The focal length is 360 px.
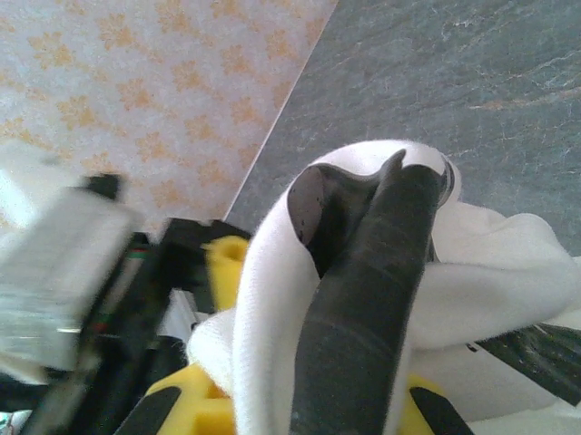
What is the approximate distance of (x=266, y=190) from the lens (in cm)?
60.0

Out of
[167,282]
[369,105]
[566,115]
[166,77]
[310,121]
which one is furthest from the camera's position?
[166,77]

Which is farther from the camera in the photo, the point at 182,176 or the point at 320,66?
the point at 182,176

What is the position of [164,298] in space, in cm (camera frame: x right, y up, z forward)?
(-6.7, -4.4, 18.4)

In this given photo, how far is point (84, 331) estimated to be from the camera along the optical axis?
0.134 meters

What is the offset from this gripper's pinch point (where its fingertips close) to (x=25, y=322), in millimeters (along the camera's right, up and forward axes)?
(-91, -1, 26)

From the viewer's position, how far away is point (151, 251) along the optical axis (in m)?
0.181

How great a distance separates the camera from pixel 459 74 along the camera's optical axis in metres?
0.384

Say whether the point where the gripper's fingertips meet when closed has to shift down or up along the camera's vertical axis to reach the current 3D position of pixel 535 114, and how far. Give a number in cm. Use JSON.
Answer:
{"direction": "up", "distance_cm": 12.4}

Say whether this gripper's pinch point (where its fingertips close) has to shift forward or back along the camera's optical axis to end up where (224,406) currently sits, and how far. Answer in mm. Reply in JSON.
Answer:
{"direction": "back", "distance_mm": 34}

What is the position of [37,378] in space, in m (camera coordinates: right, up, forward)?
(-0.101, -0.065, 0.139)

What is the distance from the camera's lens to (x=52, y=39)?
20.35 inches

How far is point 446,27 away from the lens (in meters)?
0.420

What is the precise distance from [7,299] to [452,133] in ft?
1.239

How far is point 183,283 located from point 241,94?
0.571 meters

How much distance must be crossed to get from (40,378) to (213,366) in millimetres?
114

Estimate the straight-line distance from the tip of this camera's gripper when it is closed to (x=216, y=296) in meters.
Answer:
0.092

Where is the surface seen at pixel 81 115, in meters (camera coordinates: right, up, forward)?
(-0.345, 0.161, 0.571)

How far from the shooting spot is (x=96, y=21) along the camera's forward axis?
535 mm

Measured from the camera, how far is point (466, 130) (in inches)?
14.03

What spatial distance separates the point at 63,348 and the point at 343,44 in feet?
1.872

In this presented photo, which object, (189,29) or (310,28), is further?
(310,28)

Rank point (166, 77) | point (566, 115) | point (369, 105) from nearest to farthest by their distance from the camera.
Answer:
point (566, 115) < point (369, 105) < point (166, 77)

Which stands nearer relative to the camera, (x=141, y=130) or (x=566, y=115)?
(x=566, y=115)

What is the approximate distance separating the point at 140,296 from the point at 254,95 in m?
0.601

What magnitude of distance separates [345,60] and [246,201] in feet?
0.940

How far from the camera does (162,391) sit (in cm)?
6.3
